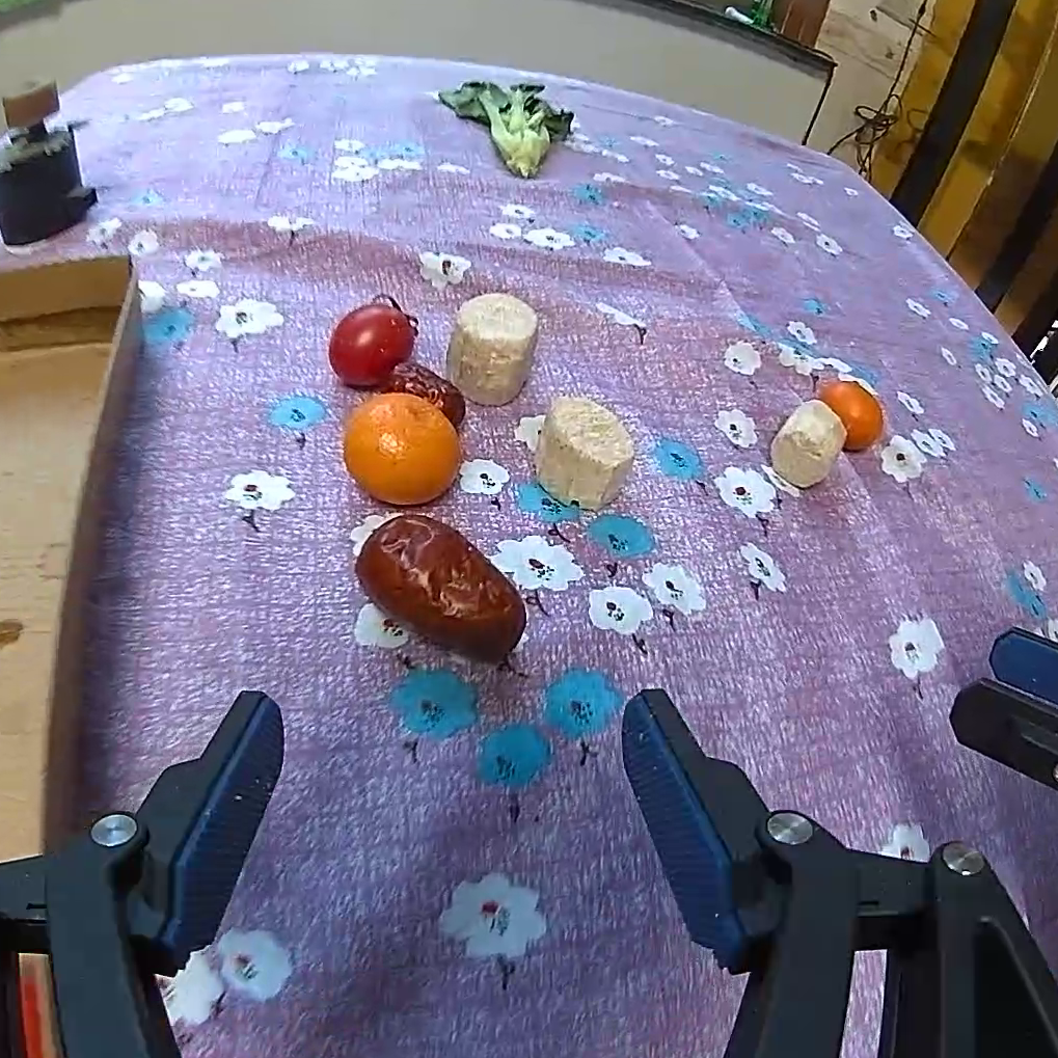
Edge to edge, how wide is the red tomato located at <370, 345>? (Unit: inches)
Roughly 1.3 in.

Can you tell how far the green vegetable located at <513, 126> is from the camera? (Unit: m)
That's 0.386 m.

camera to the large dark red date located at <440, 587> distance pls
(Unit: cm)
About 16.3 cm.

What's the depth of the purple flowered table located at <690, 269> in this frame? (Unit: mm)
The purple flowered table located at <690, 269> sits about 324 mm away.

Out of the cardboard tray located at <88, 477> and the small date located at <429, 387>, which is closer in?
The cardboard tray, by the look of it.

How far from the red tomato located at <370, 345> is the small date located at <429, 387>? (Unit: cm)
Just about 2.8 cm.

